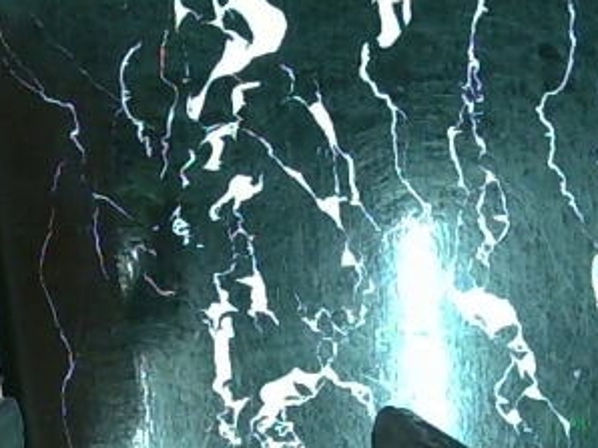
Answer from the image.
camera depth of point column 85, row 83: 0.289 m
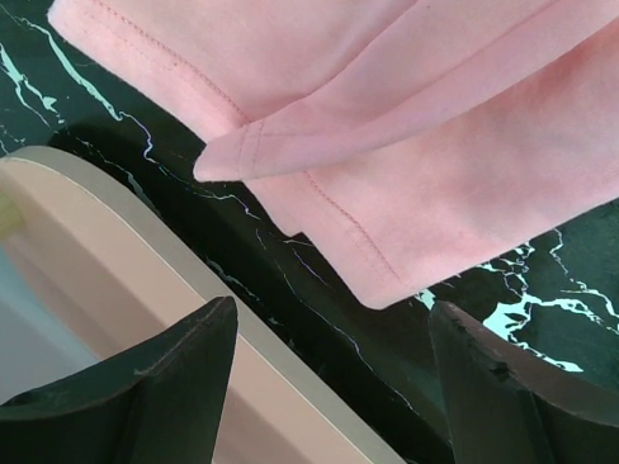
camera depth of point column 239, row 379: 0.279 m
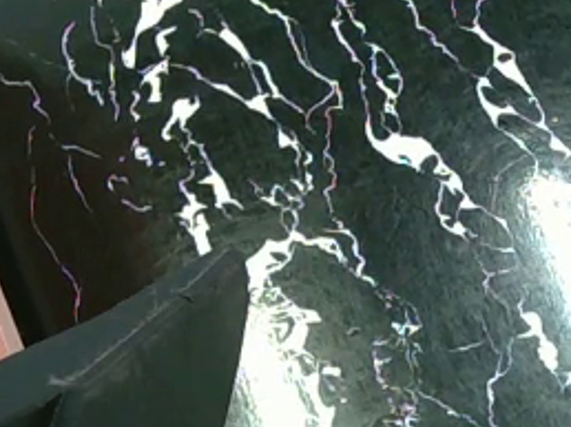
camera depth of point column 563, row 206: 0.388 m
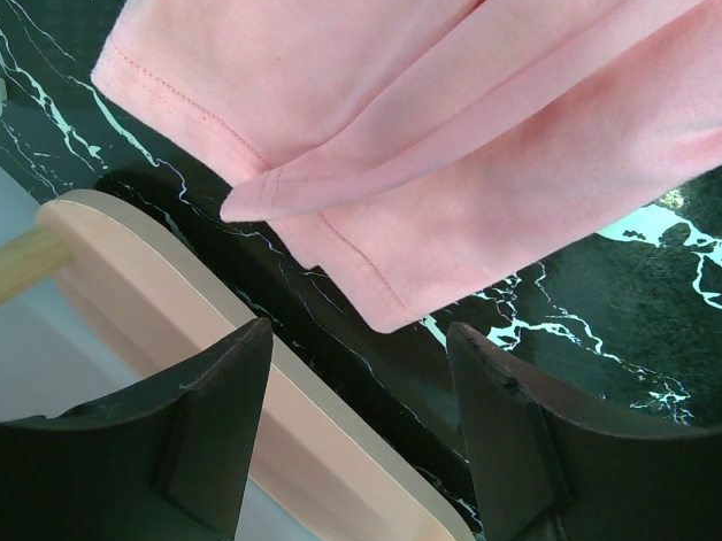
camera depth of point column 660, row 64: 0.111 m
